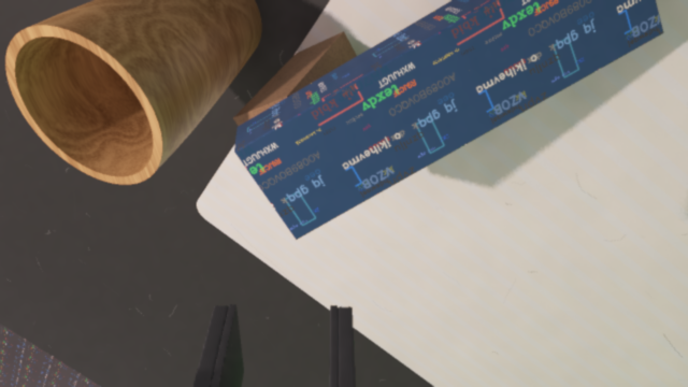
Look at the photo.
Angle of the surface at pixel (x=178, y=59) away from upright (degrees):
4°
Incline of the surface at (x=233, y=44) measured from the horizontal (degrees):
84°
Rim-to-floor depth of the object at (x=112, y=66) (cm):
9.8 cm
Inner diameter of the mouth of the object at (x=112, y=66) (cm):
6.3 cm
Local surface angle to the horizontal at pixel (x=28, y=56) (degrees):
88°
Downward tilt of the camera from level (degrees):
47°
